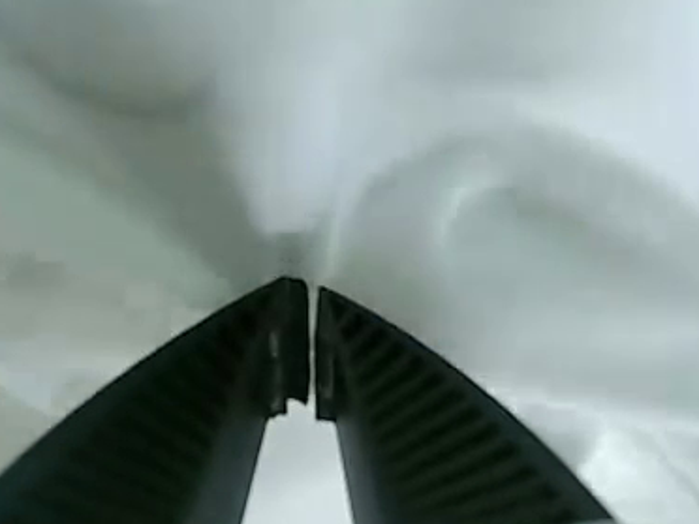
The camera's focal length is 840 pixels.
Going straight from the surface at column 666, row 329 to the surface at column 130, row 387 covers 10.2 centimeters.
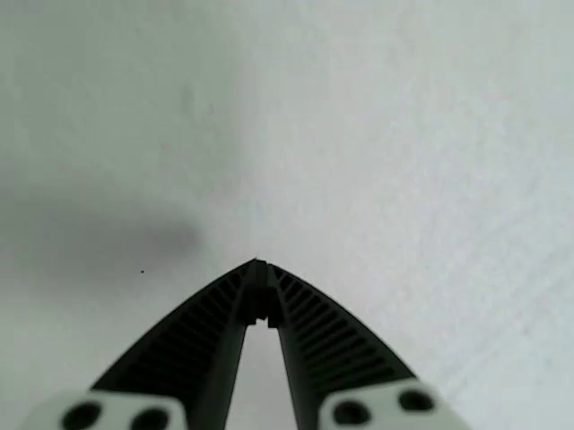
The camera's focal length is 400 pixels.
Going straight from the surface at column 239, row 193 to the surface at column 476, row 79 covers 8.3 centimeters.
